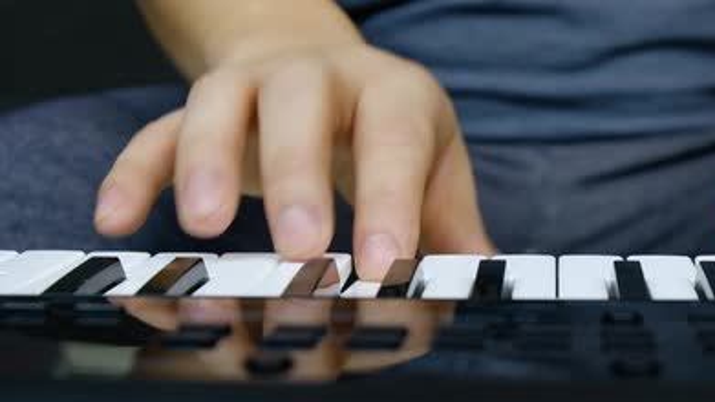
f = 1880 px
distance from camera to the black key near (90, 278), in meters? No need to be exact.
0.57 m
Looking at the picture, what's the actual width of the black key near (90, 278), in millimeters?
10 mm
